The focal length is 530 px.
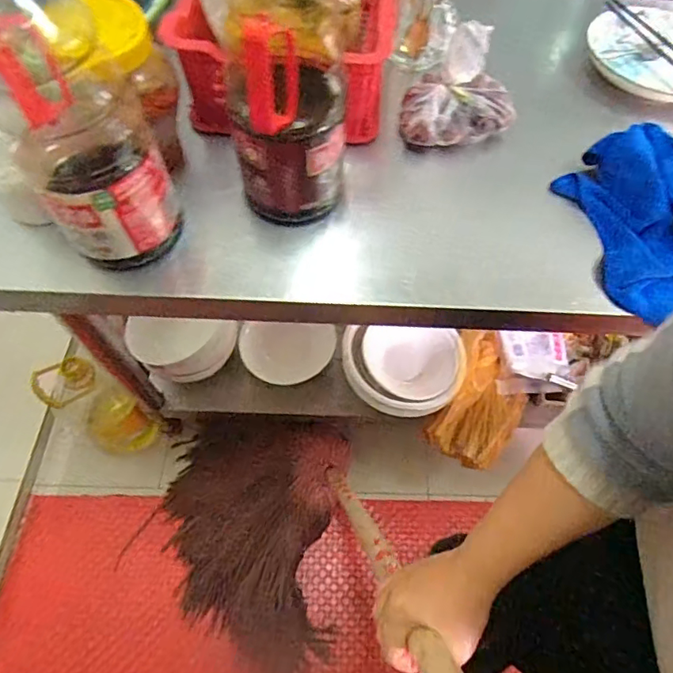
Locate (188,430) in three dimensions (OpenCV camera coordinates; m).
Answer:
(-0.337, 0.208, 1.273)

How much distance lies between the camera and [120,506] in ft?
4.012

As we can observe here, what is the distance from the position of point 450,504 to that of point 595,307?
2.652 ft

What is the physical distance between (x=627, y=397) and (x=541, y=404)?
85.0 centimetres

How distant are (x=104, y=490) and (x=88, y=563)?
142 millimetres

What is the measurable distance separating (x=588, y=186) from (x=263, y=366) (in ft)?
2.282

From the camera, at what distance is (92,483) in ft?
4.037

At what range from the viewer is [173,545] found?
1.190m

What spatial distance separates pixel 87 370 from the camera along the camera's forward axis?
3.321ft

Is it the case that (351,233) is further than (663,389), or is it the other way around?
(351,233)

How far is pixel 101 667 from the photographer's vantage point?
111.7 cm

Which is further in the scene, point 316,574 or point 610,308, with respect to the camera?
point 316,574

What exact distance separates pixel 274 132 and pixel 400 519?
98.3 centimetres

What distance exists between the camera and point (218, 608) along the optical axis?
113.3 centimetres

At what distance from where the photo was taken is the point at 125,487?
1230mm

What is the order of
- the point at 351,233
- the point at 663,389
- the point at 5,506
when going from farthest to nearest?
the point at 5,506 → the point at 351,233 → the point at 663,389

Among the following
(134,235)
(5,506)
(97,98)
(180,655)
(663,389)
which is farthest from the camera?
(5,506)

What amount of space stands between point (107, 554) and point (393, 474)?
0.631 meters

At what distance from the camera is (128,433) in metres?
1.205

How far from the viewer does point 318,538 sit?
3.901ft

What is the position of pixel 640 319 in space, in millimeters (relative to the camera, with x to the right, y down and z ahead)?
(316, -20, 530)

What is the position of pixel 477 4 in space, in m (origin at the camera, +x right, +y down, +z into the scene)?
(0.234, -0.554, 0.808)
